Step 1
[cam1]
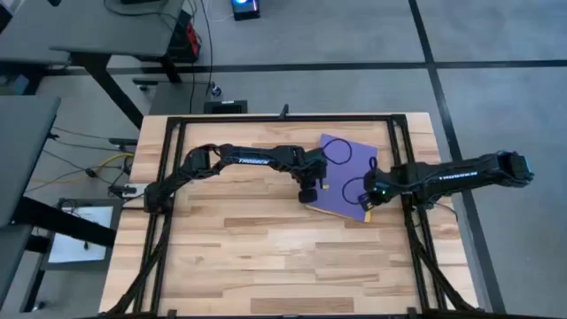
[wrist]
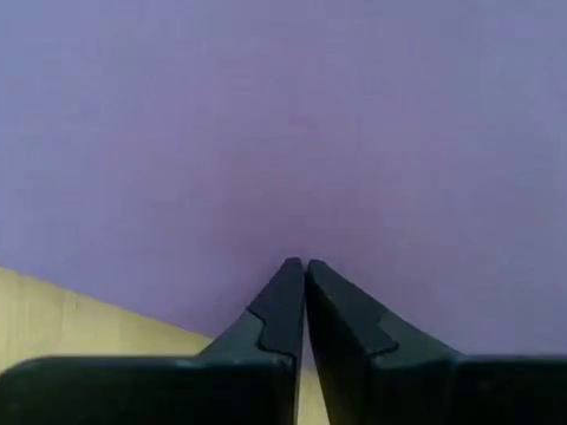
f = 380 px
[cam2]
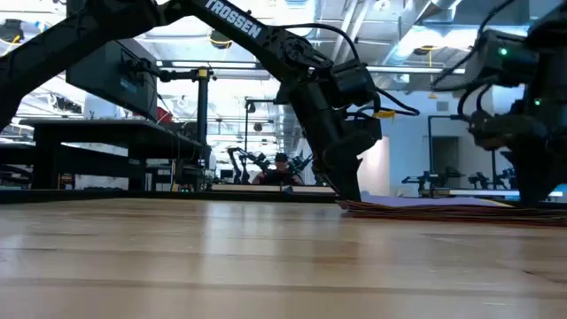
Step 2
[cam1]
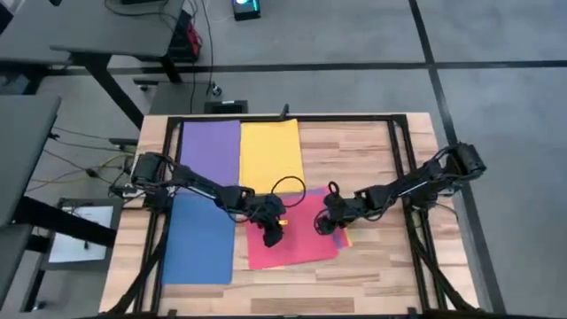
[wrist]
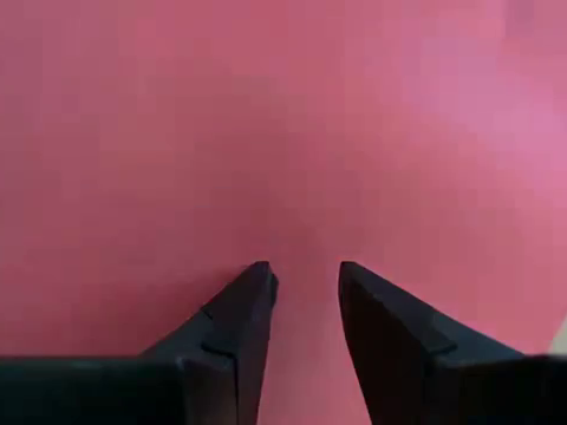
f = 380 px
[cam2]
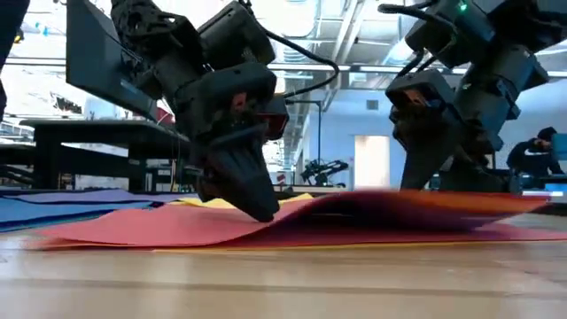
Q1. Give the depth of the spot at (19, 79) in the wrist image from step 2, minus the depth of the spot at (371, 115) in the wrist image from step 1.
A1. -1.0 in.

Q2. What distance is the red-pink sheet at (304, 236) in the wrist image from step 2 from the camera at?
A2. About 4.3 in.

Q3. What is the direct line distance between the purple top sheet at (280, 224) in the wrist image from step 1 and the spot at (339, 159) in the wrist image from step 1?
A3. About 1.0 in.

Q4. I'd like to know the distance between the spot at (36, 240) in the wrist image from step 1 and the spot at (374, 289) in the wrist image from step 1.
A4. About 3.6 in.

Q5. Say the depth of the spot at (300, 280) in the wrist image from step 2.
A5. About 4.3 in.

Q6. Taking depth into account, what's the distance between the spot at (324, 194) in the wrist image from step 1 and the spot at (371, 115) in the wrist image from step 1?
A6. About 1.1 in.

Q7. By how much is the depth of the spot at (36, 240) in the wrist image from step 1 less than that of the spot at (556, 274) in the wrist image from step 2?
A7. 2.0 in.

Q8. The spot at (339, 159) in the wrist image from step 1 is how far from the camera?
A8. About 4.3 in.

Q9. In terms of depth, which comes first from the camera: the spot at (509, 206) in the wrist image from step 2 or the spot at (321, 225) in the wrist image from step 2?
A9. The spot at (321, 225) in the wrist image from step 2.

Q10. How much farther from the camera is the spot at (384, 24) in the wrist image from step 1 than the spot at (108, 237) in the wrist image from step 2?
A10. 0.8 in.

